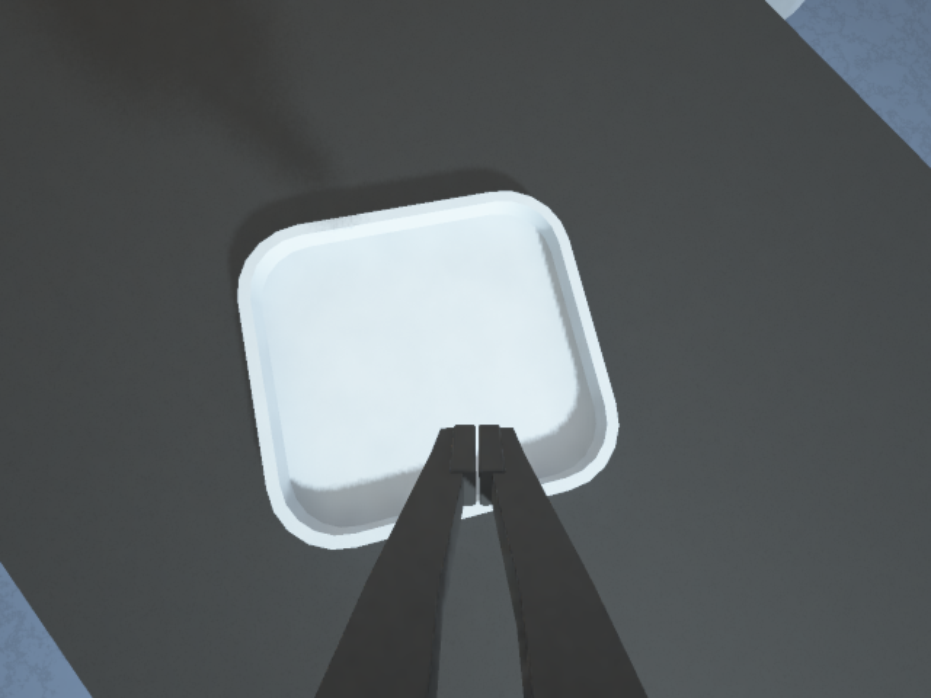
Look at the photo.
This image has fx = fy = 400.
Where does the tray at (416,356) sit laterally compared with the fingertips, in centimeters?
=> Left: 4 centimeters
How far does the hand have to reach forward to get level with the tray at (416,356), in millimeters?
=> 120 millimeters
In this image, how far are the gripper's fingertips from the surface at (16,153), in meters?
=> 0.36 meters
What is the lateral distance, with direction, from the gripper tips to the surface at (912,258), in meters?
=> Right: 0.33 meters
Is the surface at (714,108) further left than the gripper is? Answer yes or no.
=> No
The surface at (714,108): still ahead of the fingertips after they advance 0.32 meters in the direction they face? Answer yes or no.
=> No
